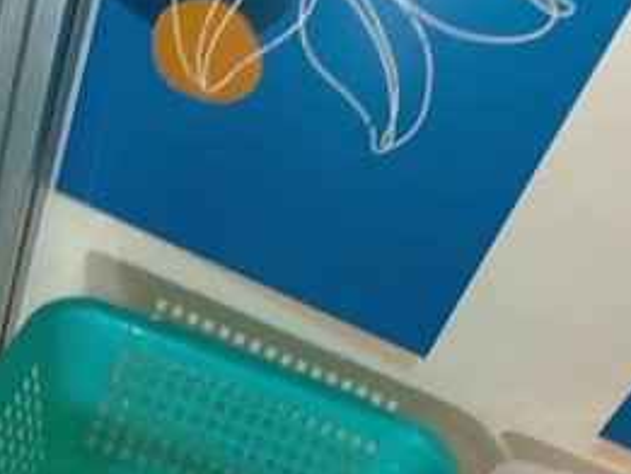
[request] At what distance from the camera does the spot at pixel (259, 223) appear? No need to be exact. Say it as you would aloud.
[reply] Twenty-three inches.
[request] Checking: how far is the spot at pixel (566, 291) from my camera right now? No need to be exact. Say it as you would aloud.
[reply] Twenty-two inches.
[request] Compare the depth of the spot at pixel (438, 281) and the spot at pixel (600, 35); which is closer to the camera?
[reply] The spot at pixel (600, 35).
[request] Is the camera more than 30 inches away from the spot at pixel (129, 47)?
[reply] No.
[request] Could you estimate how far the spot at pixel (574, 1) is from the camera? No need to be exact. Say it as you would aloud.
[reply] Eighteen inches.
